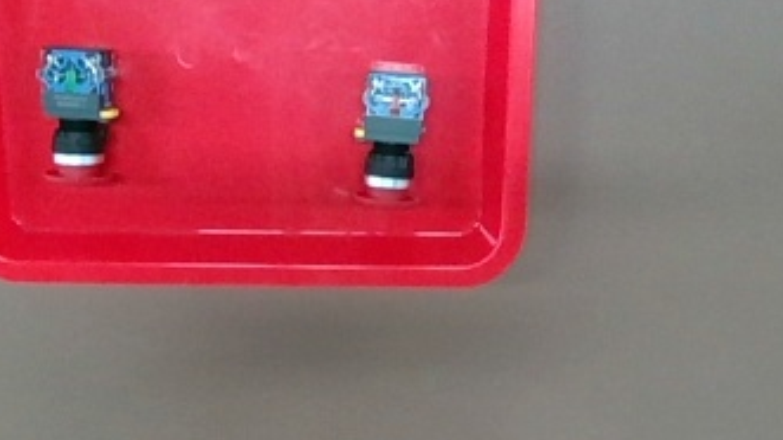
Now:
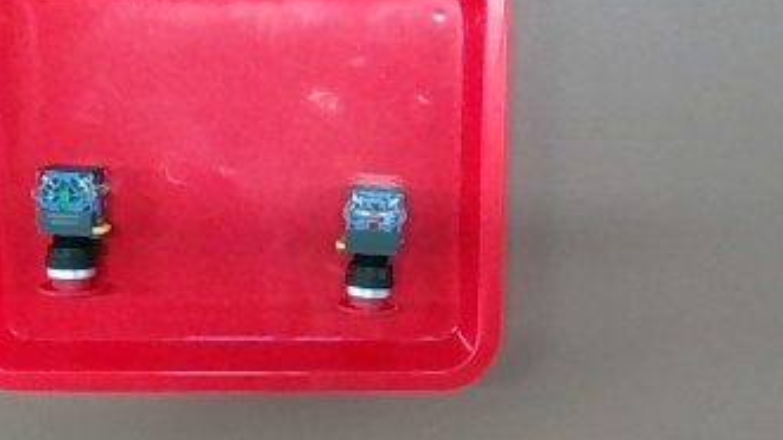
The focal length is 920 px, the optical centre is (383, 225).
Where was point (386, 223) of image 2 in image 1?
[408, 109]
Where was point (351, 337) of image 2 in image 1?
[368, 230]
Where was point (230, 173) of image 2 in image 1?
[244, 57]
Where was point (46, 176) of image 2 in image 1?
[51, 55]
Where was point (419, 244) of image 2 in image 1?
[441, 133]
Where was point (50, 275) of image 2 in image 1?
[57, 161]
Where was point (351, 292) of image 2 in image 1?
[370, 182]
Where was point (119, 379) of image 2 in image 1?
[128, 270]
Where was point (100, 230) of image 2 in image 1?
[108, 115]
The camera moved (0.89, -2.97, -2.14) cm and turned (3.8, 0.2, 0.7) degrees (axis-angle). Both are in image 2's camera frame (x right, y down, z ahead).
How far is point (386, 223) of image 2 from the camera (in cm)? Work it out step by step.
Match in image 1: (408, 109)
Lens distortion: small
Corrected for the turn = (408, 109) rotated by (-3.8, -0.2, -0.7) degrees = (404, 170)
Parallax in y = 170 - 223 = -53 px
Pixels from centre = 170 - 225 = -55 px
Depth = (focal length * move down - pixels from centre * move ahead) / parallax = (920 * (-2.97) - (-55) * (-2.14)) / (-53) = (-2732.4 - 117.7) / (-53) = -2850.1 / (-53) = 53.8 cm
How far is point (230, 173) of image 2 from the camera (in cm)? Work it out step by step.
Match in image 1: (244, 57)
Lens distortion: small
Corrected for the turn = (244, 57) rotated by (-3.8, -0.2, -0.7) degrees = (240, 121)
Parallax in y = 121 - 173 = -52 px
Pixels from centre = 121 - 225 = -104 px
Depth = (focal length * move down - pixels from centre * move ahead) / parallax = (920 * (-2.97) - (-104) * (-2.14)) / (-52) = (-2732.4 - 222.56) / (-52) = -2954.96 / (-52) = 56.8 cm
